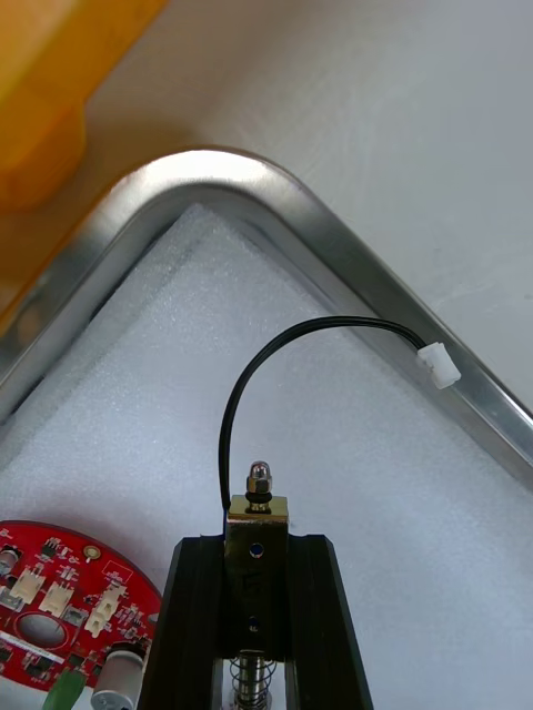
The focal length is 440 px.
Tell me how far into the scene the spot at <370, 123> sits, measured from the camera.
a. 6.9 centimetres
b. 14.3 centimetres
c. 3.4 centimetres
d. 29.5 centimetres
b.
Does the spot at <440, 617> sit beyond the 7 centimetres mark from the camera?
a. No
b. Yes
b.
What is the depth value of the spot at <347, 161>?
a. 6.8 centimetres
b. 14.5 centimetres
b.
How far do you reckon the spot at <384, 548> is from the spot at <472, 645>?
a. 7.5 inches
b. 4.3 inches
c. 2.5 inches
c.
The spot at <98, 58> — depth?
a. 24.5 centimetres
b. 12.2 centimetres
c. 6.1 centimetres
b.
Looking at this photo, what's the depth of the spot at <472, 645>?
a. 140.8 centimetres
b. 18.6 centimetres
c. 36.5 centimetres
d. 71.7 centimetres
b.
